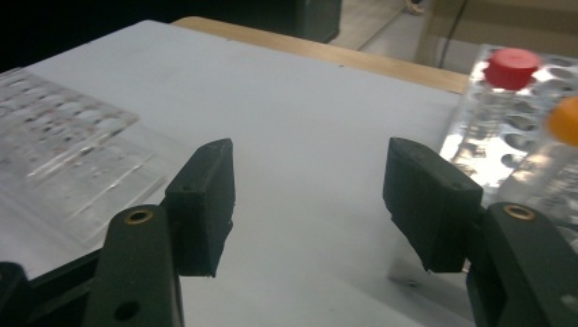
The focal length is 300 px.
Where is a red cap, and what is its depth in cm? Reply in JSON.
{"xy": [510, 67], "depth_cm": 13.3}
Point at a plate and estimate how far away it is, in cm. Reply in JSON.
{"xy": [60, 157], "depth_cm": 18.7}
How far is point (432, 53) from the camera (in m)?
1.417
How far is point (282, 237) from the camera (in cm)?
22.3
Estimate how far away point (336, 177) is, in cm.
26.6
